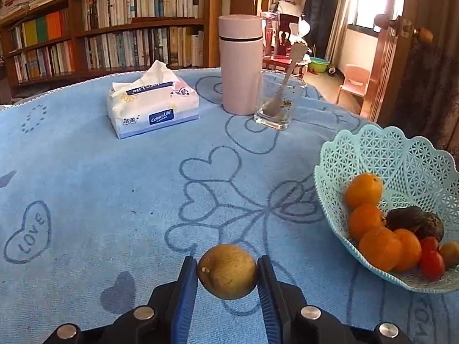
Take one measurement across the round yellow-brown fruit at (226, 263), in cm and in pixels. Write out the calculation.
Actual span ≈ 2.6 cm
Edges: (226, 243), (226, 300)
Apparent span = 300 - 243 = 57 px
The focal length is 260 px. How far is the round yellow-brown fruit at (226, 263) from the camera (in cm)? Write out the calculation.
Distance from the camera = focal length * actual span / apparent span = 260 * 2.6 / 57 = 11.9 cm
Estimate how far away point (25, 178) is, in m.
0.26
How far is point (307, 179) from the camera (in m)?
0.29
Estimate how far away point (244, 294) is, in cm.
11.4
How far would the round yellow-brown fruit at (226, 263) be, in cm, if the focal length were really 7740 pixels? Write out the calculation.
Distance from the camera = focal length * actual span / apparent span = 7740 * 2.6 / 57 = 353.1 cm
